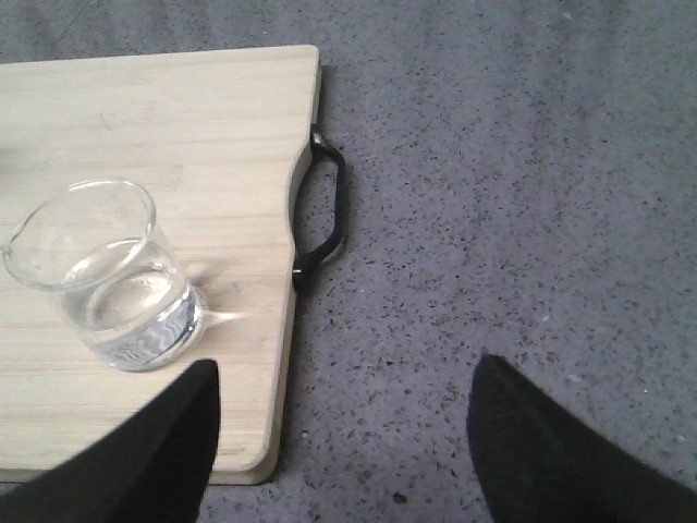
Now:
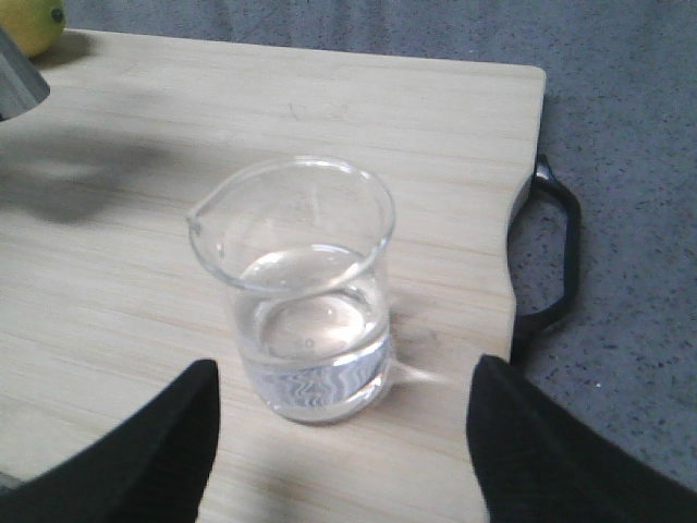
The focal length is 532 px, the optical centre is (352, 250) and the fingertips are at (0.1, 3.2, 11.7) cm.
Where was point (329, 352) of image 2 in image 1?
[147, 315]
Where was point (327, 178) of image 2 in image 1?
[101, 193]
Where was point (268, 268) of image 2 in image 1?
[81, 268]
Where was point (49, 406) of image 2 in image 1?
out of view
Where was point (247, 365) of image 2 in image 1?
[87, 342]
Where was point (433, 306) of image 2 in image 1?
[234, 264]
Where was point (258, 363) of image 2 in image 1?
[94, 339]
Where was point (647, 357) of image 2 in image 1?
[394, 264]
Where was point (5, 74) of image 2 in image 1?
out of view
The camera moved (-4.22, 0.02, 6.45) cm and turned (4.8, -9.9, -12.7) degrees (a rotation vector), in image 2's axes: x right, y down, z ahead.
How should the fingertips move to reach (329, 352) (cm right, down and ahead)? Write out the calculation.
In image 1: (147, 315)
Lens distortion: small
Corrected for the turn = (147, 315) rotated by (-4.8, 9.9, 12.7) degrees = (231, 321)
Parallax in x = 231 − 329 = -98 px
Pixels from centre = 231 − 352 = -121 px
Depth = (focal length × move right − pixels from centre × move ahead) ÷ parallax = (532 × (-4.22) − (-121) × 6.45) ÷ (-98) = (-2245.04 − (-780.45)) ÷ (-98) = -1464.59 ÷ (-98) = 14.9 cm
Right of the camera = (x − centre x) × depth ÷ focal length = (329 − 352) × 14.9 ÷ 532 = -0.6 cm
Down from the camera = (y − centre y) × depth ÷ focal length = (352 − 250) × 14.9 ÷ 532 = 2.9 cm
From the fingertips = (right, down, depth) − fingertips = (-0.6, 2.9, 14.9) − (0.1, 3.2, 11.7) = (-0.7, -0.3, 3.2) cm
Would closing now pinch that exact spot? no
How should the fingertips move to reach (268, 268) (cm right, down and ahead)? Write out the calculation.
In image 1: (81, 268)
Lens distortion: small
Corrected for the turn = (81, 268) rotated by (-4.8, 9.9, 12.7) degrees = (185, 263)
Parallax in x = 185 − 268 = -83 px
Pixels from centre = 185 − 352 = -167 px
Depth = (focal length × move right − pixels from centre × move ahead) ÷ parallax = (532 × (-4.22) − (-167) × 6.45) ÷ (-83) = (-2245.04 − (-1077.15)) ÷ (-83) = -1167.89 ÷ (-83) = 14.1 cm
Right of the camera = (x − centre x) × depth ÷ focal length = (268 − 352) × 14.1 ÷ 532 = -2.2 cm
Down from the camera = (y − centre y) × depth ÷ focal length = (268 − 250) × 14.1 ÷ 532 = 0.5 cm
From the fingertips = (right, down, depth) − fingertips = (-2.2, 0.5, 14.1) − (0.1, 3.2, 11.7) = (-2.3, -2.7, 2.4) cm
Would closing now pinch that exact spot? no
